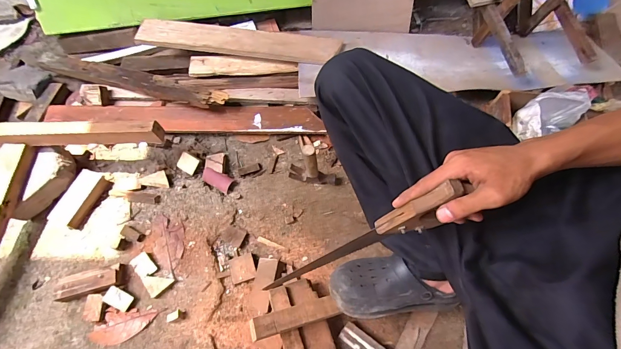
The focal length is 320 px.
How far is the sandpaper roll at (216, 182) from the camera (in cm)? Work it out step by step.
Edges: (203, 170), (229, 186)
Real span ≈ 8.6 cm
Span in pixels = √((229 − 203)² + (186 − 170)²) = 31 px
Distance from the camera = focal length × real span ÷ span in pixels = 320 × 8.6 ÷ 31 = 88.8 cm
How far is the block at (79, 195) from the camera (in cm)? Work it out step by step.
Edges: (99, 172), (60, 225)
Real span ≈ 18.1 cm
Span in pixels = √((99 − 60)² + (225 − 172)²) = 66 px
Distance from the camera = focal length × real span ÷ span in pixels = 320 × 18.1 ÷ 66 = 87.8 cm
